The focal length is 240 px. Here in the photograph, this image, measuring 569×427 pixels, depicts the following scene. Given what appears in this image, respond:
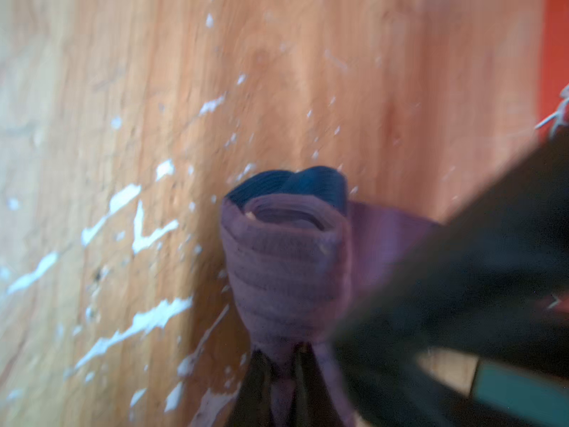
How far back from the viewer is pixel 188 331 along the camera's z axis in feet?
0.319

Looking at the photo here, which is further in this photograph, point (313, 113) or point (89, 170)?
point (313, 113)

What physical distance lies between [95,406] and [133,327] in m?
0.024

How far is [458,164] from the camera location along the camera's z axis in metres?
0.242

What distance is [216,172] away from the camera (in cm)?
10.1

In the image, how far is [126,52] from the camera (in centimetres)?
8.1

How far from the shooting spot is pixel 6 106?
6.6 centimetres

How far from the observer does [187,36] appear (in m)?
0.092

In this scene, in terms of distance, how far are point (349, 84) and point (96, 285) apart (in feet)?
0.509

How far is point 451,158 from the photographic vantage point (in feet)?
0.756

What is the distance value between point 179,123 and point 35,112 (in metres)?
0.040

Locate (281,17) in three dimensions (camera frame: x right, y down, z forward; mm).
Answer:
(-2, -91, 115)

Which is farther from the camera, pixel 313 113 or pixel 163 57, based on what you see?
pixel 313 113

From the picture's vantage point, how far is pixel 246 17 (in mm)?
105

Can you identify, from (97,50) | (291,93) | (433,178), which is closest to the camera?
(97,50)

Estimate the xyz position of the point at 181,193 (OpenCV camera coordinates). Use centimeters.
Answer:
(-4.0, -0.7, 9.3)

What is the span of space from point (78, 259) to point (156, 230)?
0.024 meters

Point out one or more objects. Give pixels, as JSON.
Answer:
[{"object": "tight roll", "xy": [286, 265]}]
